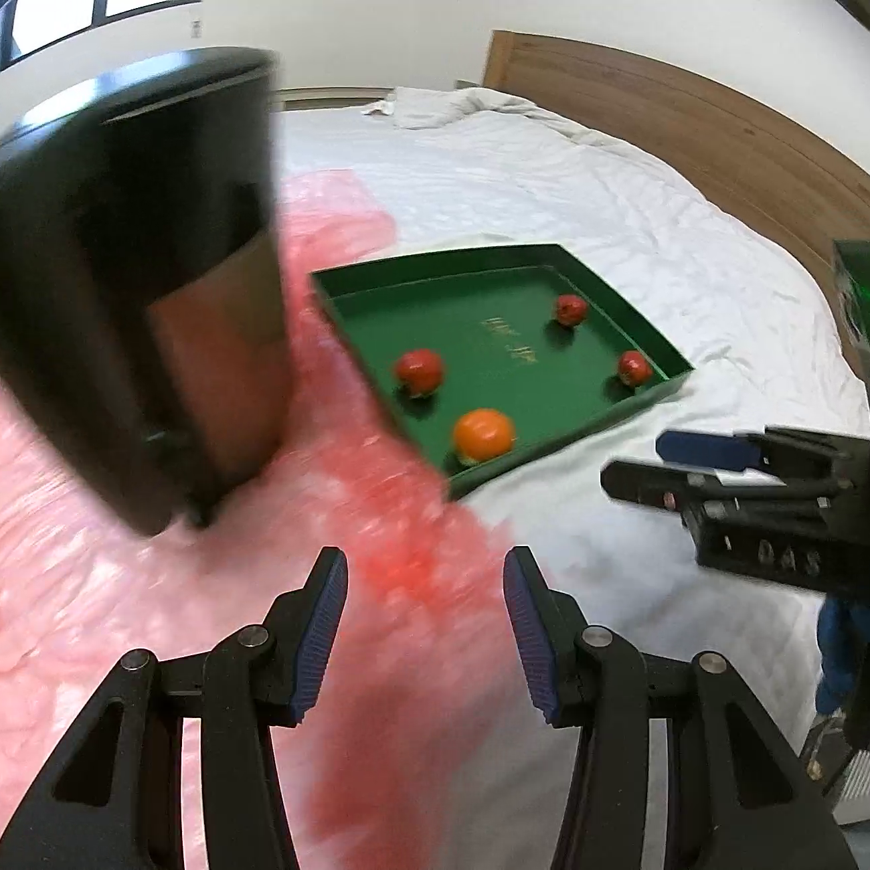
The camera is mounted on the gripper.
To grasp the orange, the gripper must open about 38 mm.
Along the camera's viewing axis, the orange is 238 mm out.
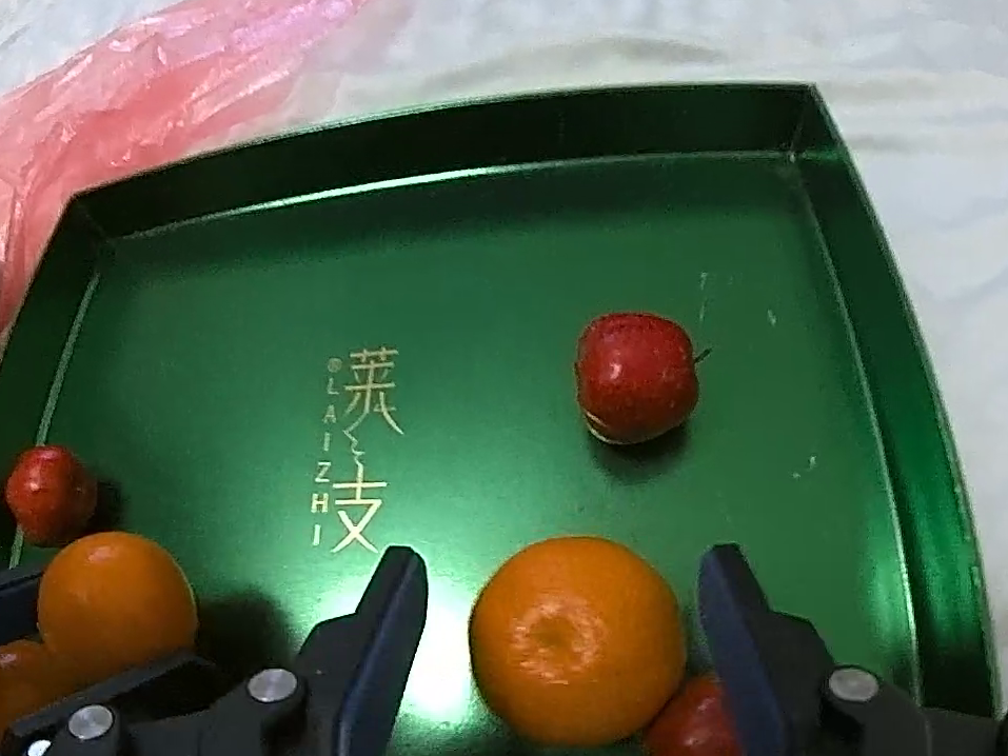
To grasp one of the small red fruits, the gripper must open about 28 mm.
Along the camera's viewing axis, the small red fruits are 147 mm out.
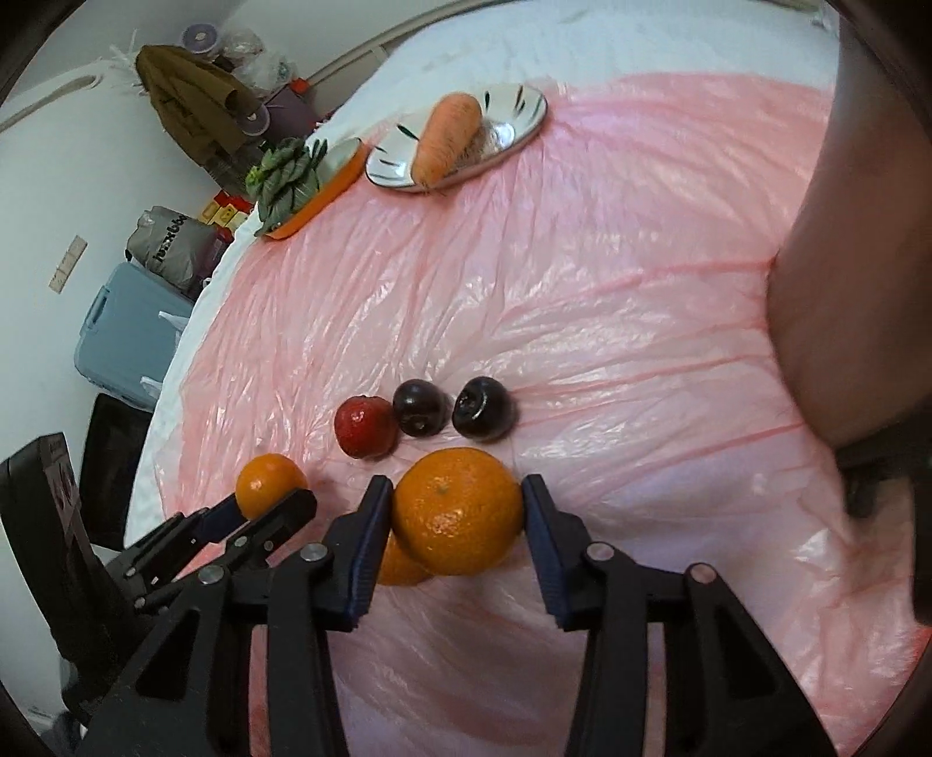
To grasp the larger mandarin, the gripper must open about 40 mm.
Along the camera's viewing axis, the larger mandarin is 99 mm out.
